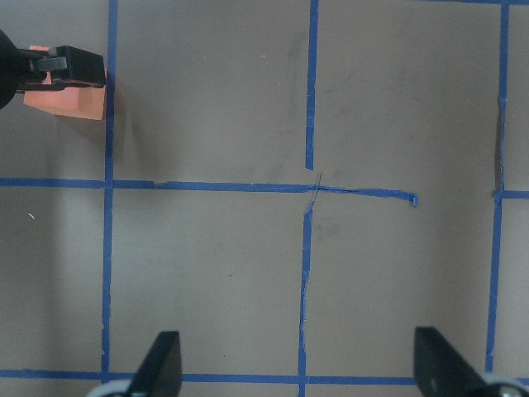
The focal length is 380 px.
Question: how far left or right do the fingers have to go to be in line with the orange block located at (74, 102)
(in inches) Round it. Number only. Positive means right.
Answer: -9

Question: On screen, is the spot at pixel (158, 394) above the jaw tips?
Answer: no

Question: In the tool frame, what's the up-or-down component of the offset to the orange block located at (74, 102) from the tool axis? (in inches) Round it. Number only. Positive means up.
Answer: +5

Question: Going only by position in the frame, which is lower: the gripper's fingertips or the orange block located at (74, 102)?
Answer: the gripper's fingertips

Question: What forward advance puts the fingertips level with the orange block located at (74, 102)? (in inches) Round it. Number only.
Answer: 10

